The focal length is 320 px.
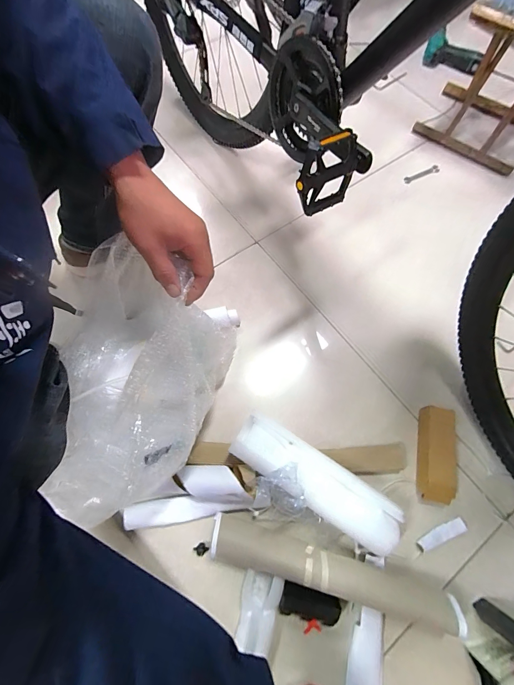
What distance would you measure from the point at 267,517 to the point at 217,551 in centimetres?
10.2

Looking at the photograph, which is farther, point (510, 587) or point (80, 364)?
point (510, 587)

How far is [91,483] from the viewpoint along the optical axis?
1.241 feet

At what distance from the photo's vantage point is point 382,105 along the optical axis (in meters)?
0.969

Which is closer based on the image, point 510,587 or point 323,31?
point 323,31

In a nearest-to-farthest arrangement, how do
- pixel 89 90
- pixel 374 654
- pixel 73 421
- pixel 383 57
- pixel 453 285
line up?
pixel 89 90 < pixel 73 421 < pixel 383 57 < pixel 374 654 < pixel 453 285

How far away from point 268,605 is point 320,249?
0.744 metres

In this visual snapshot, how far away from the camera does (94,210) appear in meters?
0.561

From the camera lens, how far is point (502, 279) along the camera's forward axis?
521 mm

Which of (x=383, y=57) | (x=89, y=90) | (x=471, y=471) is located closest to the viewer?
(x=89, y=90)

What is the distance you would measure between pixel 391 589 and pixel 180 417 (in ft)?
1.405

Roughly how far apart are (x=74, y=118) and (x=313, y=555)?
0.649m

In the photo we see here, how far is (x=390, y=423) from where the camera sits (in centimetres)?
65.0

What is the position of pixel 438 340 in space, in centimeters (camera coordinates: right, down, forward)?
(39.2, -0.5, 68.7)

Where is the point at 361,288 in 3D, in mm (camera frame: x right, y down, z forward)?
(252, -130, 769)

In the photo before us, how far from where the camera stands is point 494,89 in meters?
0.963

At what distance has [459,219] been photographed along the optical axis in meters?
0.819

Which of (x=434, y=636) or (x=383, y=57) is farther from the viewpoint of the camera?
(x=434, y=636)

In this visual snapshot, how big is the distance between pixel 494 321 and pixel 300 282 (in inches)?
15.64

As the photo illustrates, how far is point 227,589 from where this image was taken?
53.1 cm

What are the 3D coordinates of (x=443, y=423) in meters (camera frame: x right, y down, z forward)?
(0.358, 0.155, 0.609)

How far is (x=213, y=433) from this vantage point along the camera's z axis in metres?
0.618

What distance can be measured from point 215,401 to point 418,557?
45.3 cm
